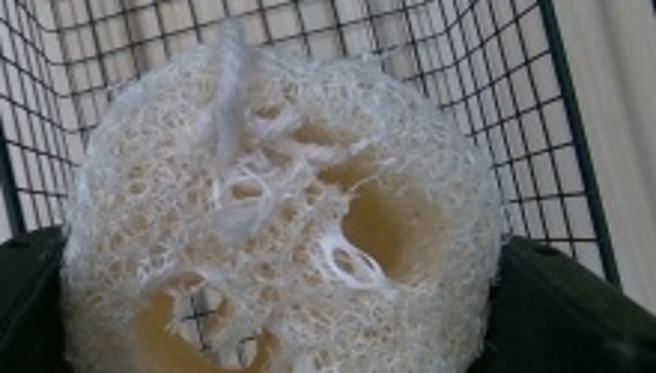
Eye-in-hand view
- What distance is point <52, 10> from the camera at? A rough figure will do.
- 24 centimeters
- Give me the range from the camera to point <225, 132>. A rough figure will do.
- 7 centimeters
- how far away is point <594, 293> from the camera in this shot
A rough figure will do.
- 8 centimeters
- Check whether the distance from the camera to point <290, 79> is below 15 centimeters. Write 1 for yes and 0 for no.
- 1
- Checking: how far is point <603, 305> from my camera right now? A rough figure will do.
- 8 centimeters
